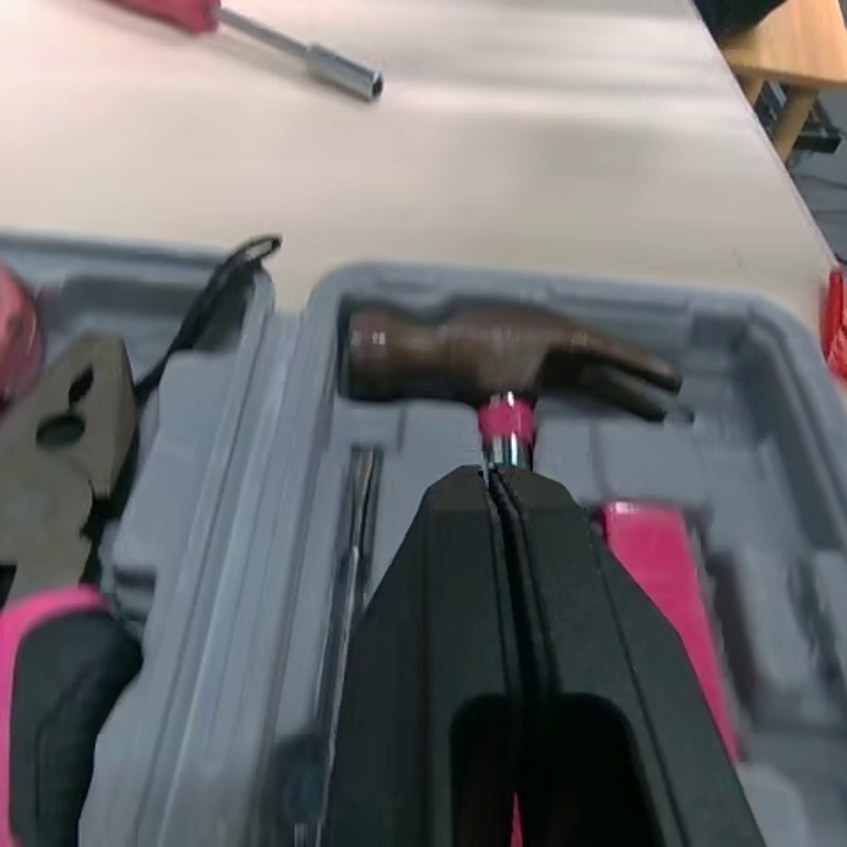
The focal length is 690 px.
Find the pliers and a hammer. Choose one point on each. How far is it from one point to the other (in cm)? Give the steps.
Pliers: pixel (6, 574), depth ~ 12.4 cm
Hammer: pixel (487, 357), depth ~ 16.2 cm
Gap across the image ~ 10.1 cm
Depth gap = 16.2 - 12.4 = 3.8 cm
Distance = sqrt(gap across the image**2 + depth gap**2) = sqrt(10.1**2 + 3.8**2) = 10.8 cm
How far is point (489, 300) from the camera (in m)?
0.18
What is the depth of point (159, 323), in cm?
16.9
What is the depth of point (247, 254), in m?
0.17
